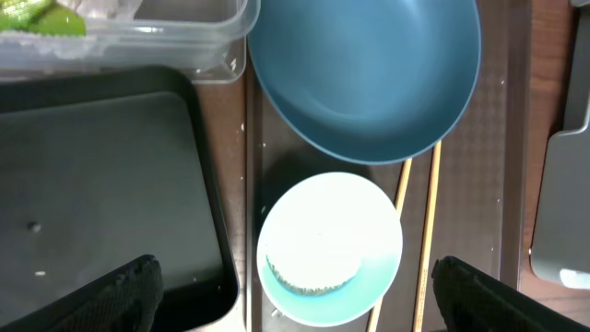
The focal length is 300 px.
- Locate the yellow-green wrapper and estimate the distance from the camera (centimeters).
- 46,19, 12.5 cm
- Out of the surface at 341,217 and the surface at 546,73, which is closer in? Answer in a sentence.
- That's the surface at 341,217.
